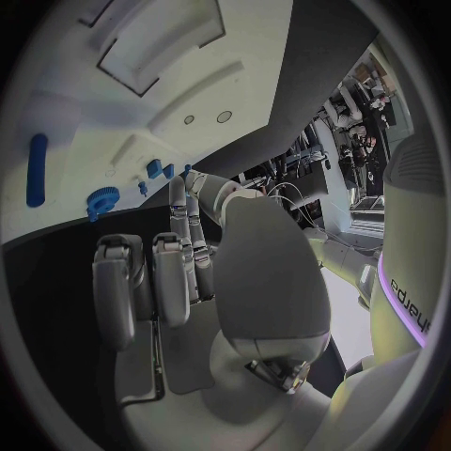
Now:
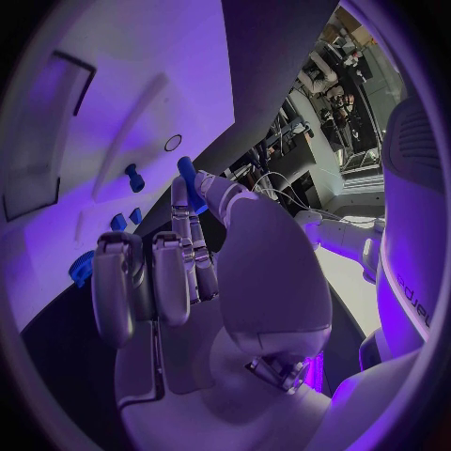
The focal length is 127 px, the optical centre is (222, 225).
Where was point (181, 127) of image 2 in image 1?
[234, 107]
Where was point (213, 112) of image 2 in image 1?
[257, 107]
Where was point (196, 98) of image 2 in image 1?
[252, 90]
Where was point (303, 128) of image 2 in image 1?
[322, 156]
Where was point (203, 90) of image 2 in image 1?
[257, 87]
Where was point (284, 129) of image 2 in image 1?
[303, 152]
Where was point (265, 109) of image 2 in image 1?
[293, 123]
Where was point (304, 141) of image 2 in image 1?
[321, 170]
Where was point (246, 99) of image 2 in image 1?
[282, 107]
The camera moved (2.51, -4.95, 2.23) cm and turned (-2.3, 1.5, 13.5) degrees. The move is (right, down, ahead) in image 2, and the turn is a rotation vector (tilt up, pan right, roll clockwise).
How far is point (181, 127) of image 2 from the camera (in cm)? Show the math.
Same point in image 1: (234, 107)
Lens distortion: too large to triangulate
Depth ≈ 11.6 cm
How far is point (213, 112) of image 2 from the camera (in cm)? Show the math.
Same point in image 1: (257, 107)
Lens distortion: too large to triangulate
Depth ≈ 13.5 cm
